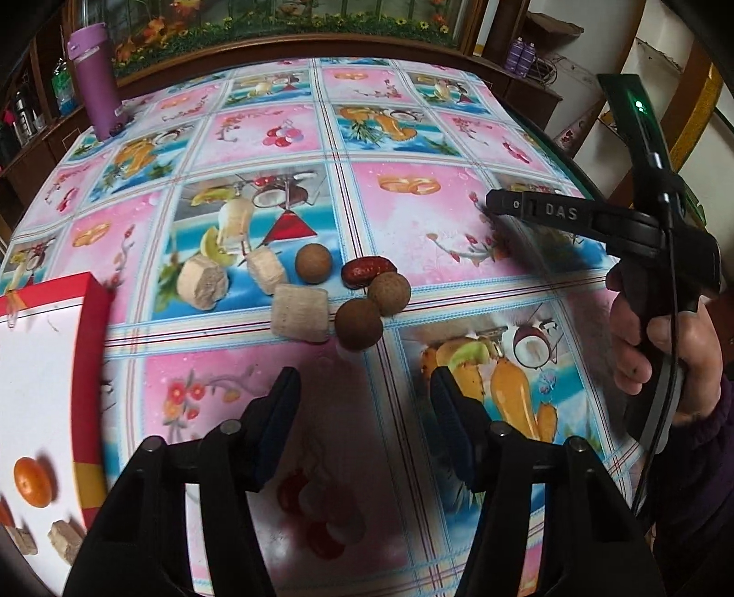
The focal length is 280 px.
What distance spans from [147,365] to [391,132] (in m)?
0.295

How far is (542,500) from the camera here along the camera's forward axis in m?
0.105

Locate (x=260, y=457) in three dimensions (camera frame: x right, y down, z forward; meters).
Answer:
(-0.030, 0.044, 0.069)

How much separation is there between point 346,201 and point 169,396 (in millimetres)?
169

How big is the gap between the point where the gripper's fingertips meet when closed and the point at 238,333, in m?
0.068

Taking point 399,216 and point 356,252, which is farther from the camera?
point 399,216

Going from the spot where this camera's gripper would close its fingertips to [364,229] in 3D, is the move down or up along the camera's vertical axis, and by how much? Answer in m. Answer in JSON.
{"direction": "up", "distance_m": 0.083}

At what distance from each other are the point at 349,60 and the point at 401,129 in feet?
0.872

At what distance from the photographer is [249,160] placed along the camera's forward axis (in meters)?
0.209

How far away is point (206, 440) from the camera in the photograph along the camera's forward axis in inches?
2.61

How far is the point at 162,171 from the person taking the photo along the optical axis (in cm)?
19.8

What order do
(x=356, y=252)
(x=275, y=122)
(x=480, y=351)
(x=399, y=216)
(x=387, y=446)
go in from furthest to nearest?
1. (x=275, y=122)
2. (x=399, y=216)
3. (x=356, y=252)
4. (x=480, y=351)
5. (x=387, y=446)

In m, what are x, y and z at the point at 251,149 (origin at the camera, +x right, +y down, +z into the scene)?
(-0.103, -0.141, 0.218)

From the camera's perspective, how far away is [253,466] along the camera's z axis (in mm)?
65

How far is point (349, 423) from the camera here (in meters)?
0.123

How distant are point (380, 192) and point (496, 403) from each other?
166 mm

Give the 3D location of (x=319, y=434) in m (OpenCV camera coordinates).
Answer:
(-0.020, 0.060, 0.119)

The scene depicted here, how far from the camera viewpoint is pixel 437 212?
0.659 ft

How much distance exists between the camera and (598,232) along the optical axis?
94 millimetres

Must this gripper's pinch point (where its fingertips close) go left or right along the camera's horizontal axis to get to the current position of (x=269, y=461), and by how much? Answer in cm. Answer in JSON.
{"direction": "left", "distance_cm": 2.9}

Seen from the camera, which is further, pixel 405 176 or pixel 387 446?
pixel 405 176

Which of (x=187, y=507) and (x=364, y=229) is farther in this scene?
(x=364, y=229)

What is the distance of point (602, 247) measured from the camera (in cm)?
22.7

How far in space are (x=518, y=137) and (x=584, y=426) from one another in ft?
1.291

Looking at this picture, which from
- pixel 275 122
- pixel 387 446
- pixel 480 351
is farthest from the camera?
pixel 275 122

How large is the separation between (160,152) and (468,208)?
31.9 cm

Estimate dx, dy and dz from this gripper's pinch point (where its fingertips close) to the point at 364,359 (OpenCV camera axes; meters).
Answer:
(0.000, -0.007, 0.009)
